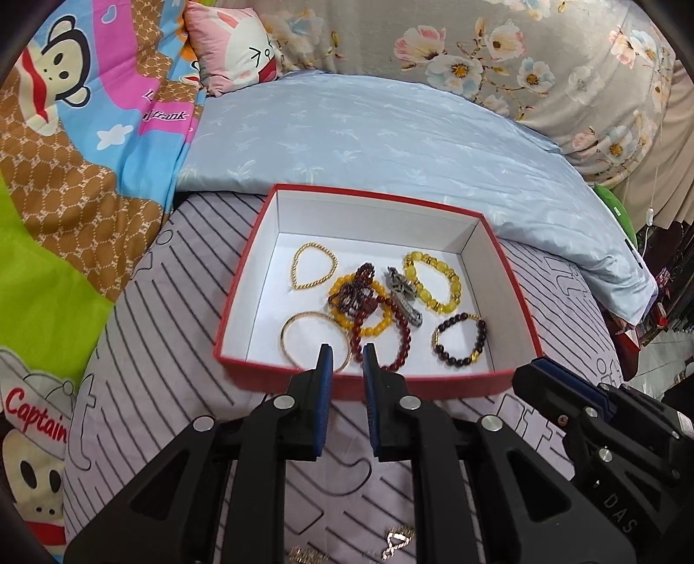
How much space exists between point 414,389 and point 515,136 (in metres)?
1.029

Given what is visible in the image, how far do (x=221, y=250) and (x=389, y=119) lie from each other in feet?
1.557

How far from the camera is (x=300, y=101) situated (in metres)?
0.526

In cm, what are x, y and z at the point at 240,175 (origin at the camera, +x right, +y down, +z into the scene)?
(-13.6, -13.6, 30.2)

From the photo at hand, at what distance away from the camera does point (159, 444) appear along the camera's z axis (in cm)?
13.7

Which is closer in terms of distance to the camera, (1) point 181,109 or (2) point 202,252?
(2) point 202,252

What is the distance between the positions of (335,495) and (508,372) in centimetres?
14.6

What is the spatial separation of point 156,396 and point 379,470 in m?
0.182

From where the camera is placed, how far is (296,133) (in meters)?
0.394

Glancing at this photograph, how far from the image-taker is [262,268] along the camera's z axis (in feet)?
0.784

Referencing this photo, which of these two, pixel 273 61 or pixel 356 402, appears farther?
pixel 273 61

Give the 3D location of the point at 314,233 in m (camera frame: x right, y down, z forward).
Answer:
(-0.036, -0.054, 0.293)

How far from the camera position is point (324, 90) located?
0.641 metres

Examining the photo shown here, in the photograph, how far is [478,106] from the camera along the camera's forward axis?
0.798 metres

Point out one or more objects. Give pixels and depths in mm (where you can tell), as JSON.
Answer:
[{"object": "monkey-print blanket", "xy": [65, 152]}, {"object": "silver watch band", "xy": [404, 295]}, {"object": "dark bead bracelet", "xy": [460, 341]}, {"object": "yellow bead bracelet", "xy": [432, 280]}, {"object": "pale blue quilt", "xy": [369, 130], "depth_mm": 446}, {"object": "red box", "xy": [444, 385], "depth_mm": 155}]

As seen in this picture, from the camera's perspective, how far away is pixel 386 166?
1.171ft

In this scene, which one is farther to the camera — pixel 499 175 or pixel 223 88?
pixel 223 88

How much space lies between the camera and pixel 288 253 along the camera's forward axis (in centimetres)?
27.5
